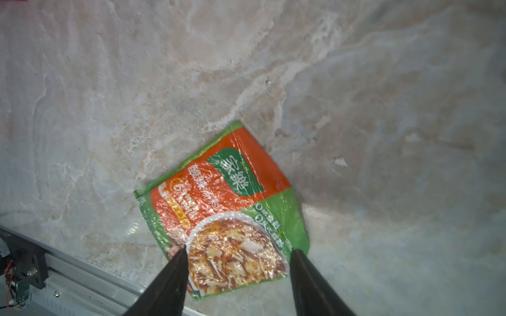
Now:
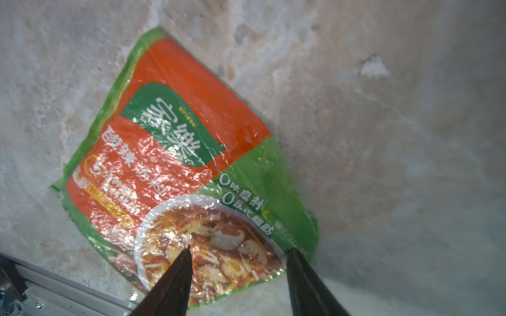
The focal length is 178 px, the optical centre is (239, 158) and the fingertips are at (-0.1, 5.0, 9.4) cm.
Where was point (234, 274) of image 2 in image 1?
[252, 271]
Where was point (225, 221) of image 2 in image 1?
[253, 232]
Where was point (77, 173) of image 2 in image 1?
[162, 187]
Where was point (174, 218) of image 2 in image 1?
[219, 226]
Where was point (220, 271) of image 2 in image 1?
[243, 267]
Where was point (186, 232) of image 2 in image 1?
[225, 236]
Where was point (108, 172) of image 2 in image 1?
[185, 190]
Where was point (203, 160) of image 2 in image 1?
[248, 193]
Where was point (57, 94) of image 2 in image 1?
[153, 135]
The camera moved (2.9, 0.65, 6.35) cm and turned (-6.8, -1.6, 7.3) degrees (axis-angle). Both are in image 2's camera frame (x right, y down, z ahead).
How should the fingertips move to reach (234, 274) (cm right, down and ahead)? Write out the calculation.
In image 1: (252, 271)
Lens distortion: small
Corrected for the turn = (252, 271) rotated by (6.8, 1.6, -7.3) degrees = (268, 241)
Shift in x = 268 - 234 = 34 px
Pixels from centre = 268 - 239 = 29 px
Depth = (focal length * move right - pixels from centre * move ahead) / shift = (178 * 2.9 - 29 * 6.35) / 34 = (516.2 - 184.15) / 34 = 332.05 / 34 = 9.8 cm
Right of the camera: about -0.3 cm
Down from the camera: about 6.0 cm
From the fingertips = (right, down, depth) - fingertips = (-0.3, 6.0, 9.8) - (-0.1, 5.0, 9.4) = (-0.2, 1.0, 0.4) cm
Between the fingers? yes
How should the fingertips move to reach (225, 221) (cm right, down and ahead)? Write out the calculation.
In image 1: (253, 232)
Lens distortion: small
Corrected for the turn = (253, 232) rotated by (6.8, 1.6, -7.3) degrees = (265, 206)
Shift in x = 265 - 225 = 40 px
Pixels from centre = 265 - 239 = 26 px
Depth = (focal length * move right - pixels from centre * move ahead) / shift = (178 * 2.9 - 26 * 6.35) / 40 = (516.2 - 165.1) / 40 = 351.1 / 40 = 8.8 cm
Right of the camera: about -0.7 cm
Down from the camera: about 2.9 cm
From the fingertips = (right, down, depth) - fingertips = (-0.7, 2.9, 8.8) - (-0.1, 5.0, 9.4) = (-0.6, -2.1, -0.6) cm
Between the fingers? no
